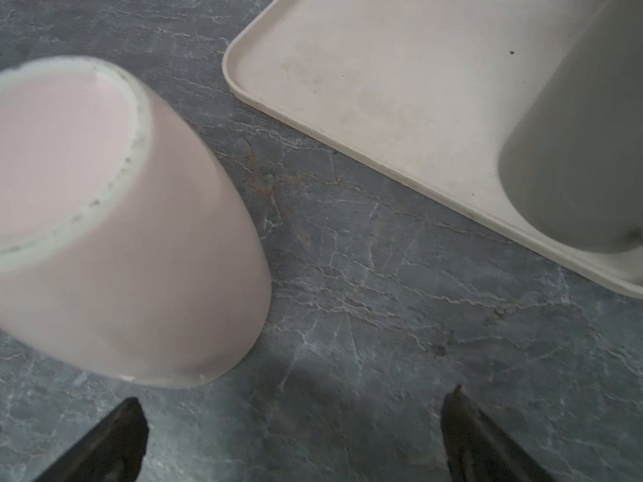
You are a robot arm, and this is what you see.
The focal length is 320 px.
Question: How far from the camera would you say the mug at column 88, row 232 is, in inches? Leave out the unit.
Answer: 2.3

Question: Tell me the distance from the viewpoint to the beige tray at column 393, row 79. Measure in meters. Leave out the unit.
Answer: 0.211

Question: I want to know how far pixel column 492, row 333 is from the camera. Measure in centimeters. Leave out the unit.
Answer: 15.4

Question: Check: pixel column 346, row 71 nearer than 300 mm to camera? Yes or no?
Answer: Yes.

